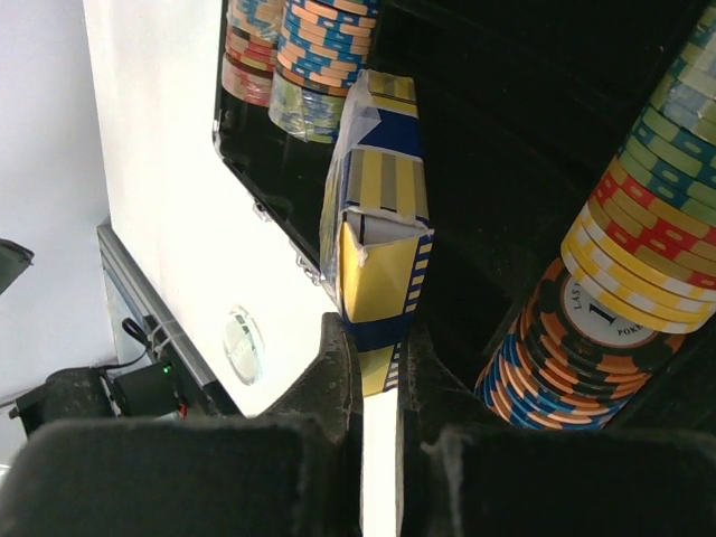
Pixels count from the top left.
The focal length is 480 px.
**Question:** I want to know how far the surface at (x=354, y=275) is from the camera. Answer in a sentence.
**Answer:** Measured from the camera, the surface at (x=354, y=275) is 112 millimeters away.

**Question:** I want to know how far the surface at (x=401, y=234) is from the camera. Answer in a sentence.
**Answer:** Measured from the camera, the surface at (x=401, y=234) is 109 millimeters away.

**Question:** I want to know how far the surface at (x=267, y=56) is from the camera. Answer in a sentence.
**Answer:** Measured from the camera, the surface at (x=267, y=56) is 214 millimeters away.

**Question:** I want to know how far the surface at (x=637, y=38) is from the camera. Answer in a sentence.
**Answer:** Measured from the camera, the surface at (x=637, y=38) is 124 millimeters away.

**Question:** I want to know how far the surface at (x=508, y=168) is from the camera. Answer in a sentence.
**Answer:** Measured from the camera, the surface at (x=508, y=168) is 162 millimeters away.

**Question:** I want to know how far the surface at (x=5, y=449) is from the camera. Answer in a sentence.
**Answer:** Measured from the camera, the surface at (x=5, y=449) is 478 millimeters away.

